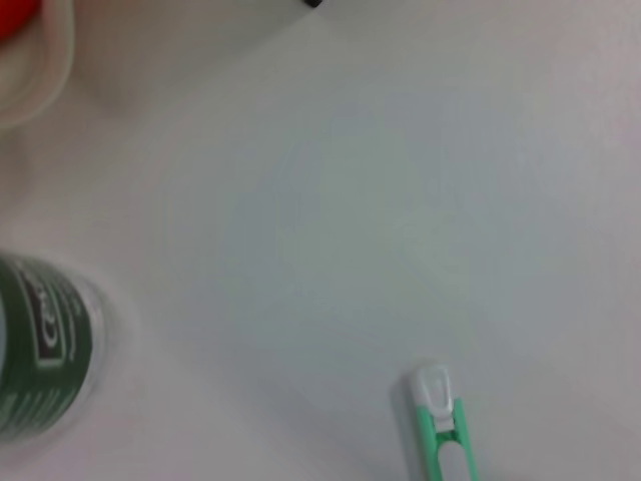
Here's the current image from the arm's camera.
The actual distance between the spot at (407, 378) and the spot at (583, 440) is close to 6.4 cm.
The spot at (382, 94) sits 23.8 cm from the camera.
The distance between the camera and the spot at (169, 234) comes out to 23.0 cm.
Along the camera's viewing axis, the spot at (407, 378) is 21.9 cm out.
